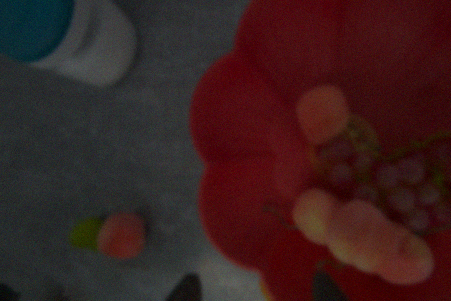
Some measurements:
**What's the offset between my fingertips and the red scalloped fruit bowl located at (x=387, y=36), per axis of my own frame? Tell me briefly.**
Approximately 10.9 cm right, 9.3 cm up and 13.4 cm forward.

